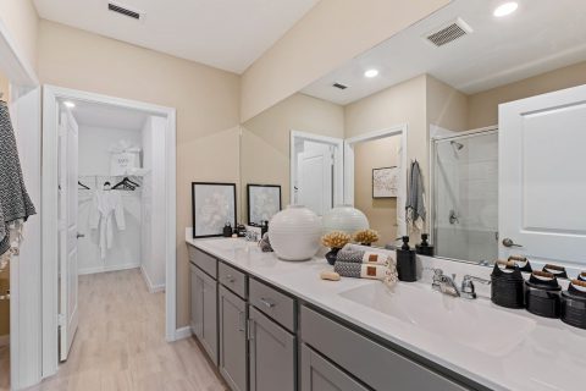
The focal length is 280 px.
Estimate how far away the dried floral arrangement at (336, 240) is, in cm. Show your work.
Endpoints: (321, 239), (351, 239)
Real span ≈ 16.9 cm
Apparent span = 351 − 321 = 30 px
Distance = focal length × real span ÷ apparent span = 280 × 16.9 ÷ 30 = 157.7 cm
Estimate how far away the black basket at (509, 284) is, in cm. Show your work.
Endpoints: (507, 263), (507, 308)
Real span ≈ 15.9 cm
Apparent span = 308 − 263 = 45 px
Distance = focal length × real span ÷ apparent span = 280 × 15.9 ÷ 45 = 98.9 cm
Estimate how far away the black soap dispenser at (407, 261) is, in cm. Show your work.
Endpoints: (405, 235), (407, 282)
Real span ≈ 21.7 cm
Apparent span = √((407 − 405)² + (282 − 235)²) = 47 px
Distance = focal length × real span ÷ apparent span = 280 × 21.7 ÷ 47 = 129.3 cm
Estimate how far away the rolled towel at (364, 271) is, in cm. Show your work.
Endpoints: (334, 268), (395, 273)
Real span ≈ 29.5 cm
Apparent span = √((395 − 334)² + (273 − 268)²) = 61 px
Distance = focal length × real span ÷ apparent span = 280 × 29.5 ÷ 61 = 135.4 cm
